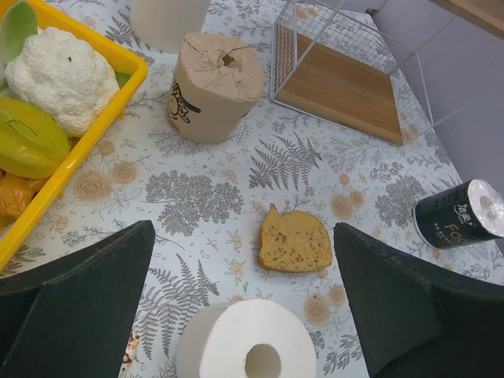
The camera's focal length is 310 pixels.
Q: Passing an item from the spot of the cauliflower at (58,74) to the spot of the white roll at (253,338), which image direction does it move: right or left?
A: Right.
Q: Going by the picture, should the cauliflower be shifted left or right to make it more off-centre?
A: Left.
Q: Measuring in pixels up from the bottom edge of the photo, is the cauliflower at a greater height than the white roll at (253,338)?
A: Yes.
